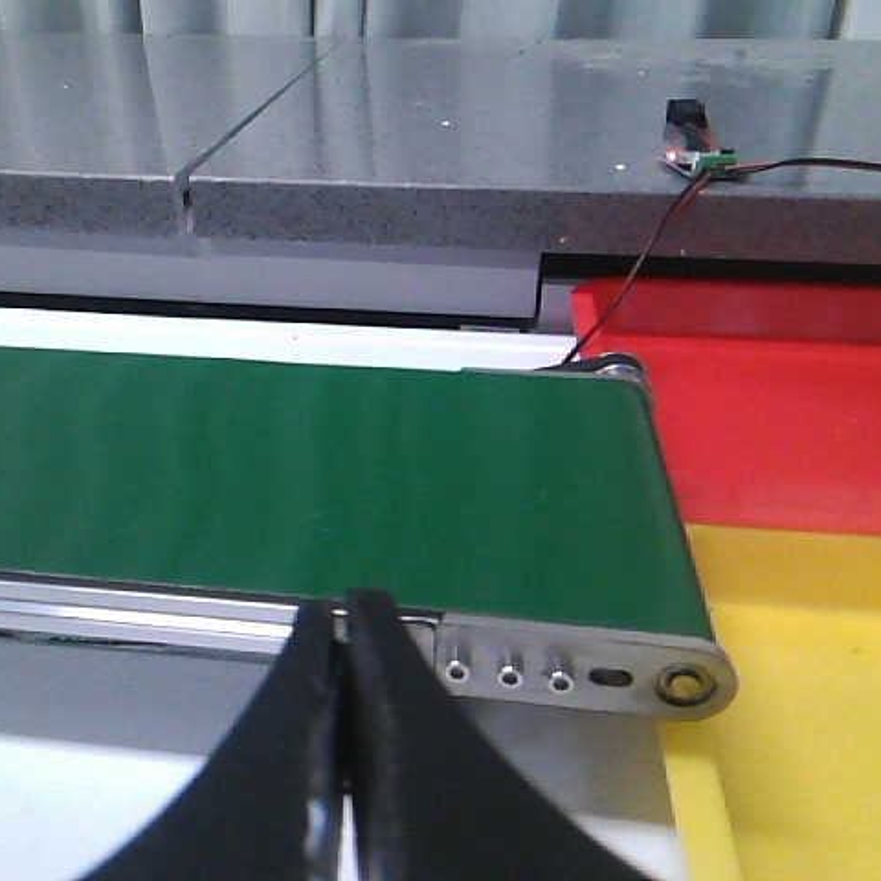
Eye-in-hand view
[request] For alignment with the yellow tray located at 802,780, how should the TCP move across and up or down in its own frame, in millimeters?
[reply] Move 141 mm to the right and 131 mm down.
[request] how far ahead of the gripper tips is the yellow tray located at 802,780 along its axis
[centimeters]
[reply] 12.2 cm along the approach axis.
